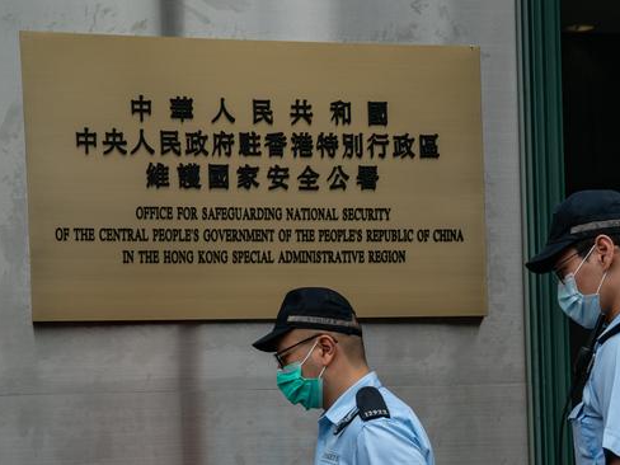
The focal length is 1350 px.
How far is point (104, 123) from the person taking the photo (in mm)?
5758

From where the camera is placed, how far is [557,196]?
622cm

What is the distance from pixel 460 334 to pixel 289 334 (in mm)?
2114

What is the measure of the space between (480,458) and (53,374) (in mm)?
1918

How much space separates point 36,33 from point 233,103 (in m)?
0.88

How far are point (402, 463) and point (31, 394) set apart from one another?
252 centimetres

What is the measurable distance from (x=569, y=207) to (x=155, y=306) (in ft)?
8.62

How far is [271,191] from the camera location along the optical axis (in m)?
5.87

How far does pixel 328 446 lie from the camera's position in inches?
150

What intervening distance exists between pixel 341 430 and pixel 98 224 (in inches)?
89.7

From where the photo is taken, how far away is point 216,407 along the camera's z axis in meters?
5.80

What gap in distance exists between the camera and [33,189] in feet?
18.6

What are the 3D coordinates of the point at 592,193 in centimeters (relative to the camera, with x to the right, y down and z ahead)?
(74, -10, 352)

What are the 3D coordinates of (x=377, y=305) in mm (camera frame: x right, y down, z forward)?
(300, 322, 5963)

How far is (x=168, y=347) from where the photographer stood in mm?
5779

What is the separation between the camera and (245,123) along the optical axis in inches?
231

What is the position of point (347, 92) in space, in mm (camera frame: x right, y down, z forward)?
(167, -624, 6009)

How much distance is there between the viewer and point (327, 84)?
236 inches
